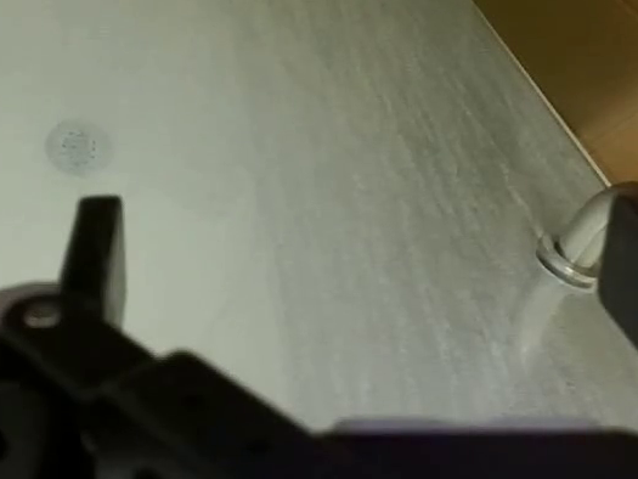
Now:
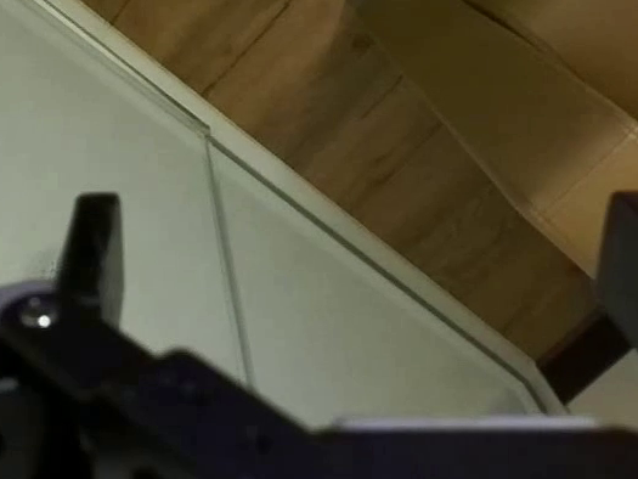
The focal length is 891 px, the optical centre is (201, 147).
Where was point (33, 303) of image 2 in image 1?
on the gripper
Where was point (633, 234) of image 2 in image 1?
on the gripper
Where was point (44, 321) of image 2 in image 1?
on the gripper
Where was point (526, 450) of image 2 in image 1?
on the gripper
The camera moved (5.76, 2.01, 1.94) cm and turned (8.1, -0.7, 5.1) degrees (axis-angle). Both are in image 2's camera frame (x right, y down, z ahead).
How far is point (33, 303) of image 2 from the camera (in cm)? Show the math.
In image 1: it moves with the camera, so can't triangulate
Estimated depth ~ 11.8 cm
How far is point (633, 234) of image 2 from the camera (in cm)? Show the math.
In image 1: it moves with the camera, so can't triangulate
Estimated depth ~ 15.3 cm
